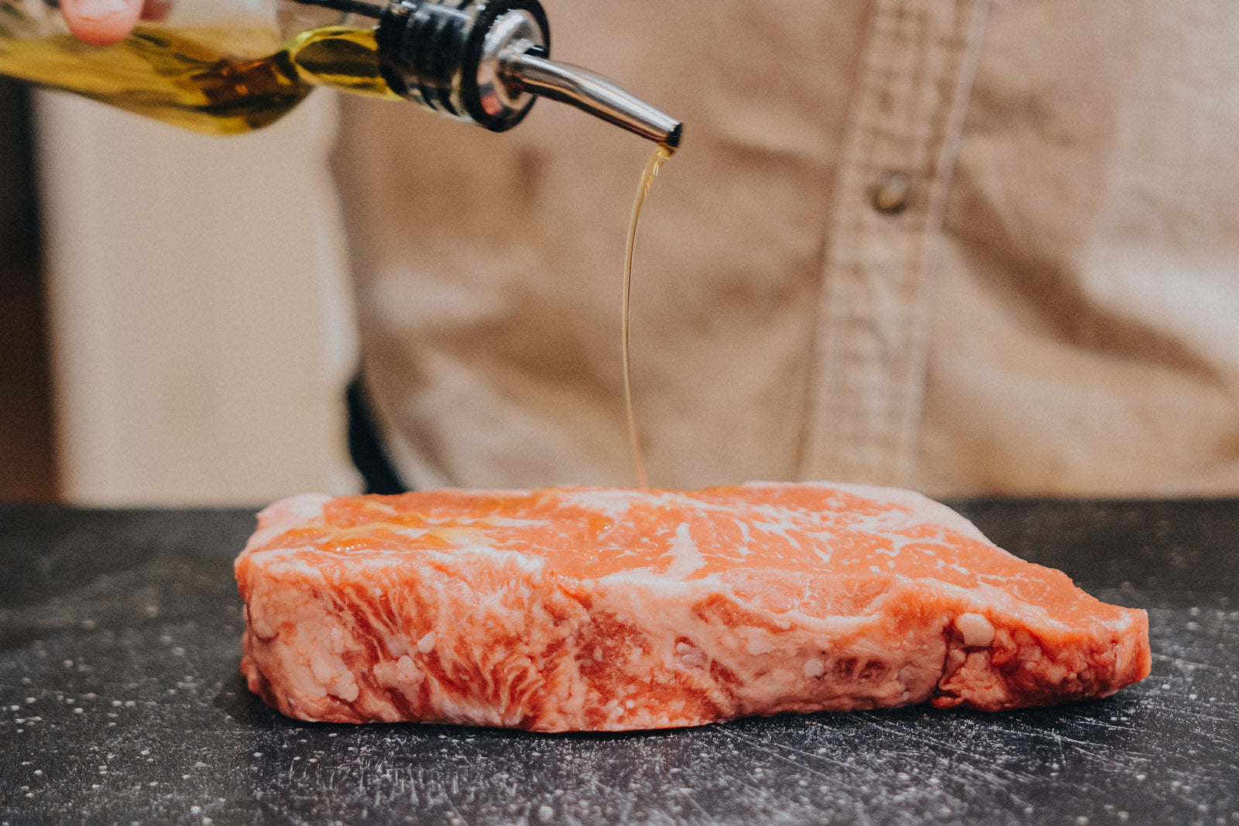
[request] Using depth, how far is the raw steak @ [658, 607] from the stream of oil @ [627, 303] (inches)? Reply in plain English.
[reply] About 3.8 inches.
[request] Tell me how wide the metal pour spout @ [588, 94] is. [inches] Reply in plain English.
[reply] Roughly 0.4 inches.
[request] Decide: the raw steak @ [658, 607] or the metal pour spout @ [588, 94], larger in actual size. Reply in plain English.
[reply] The raw steak, in real size.
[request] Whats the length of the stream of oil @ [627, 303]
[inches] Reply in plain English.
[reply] Around 3.8 inches, longest side.
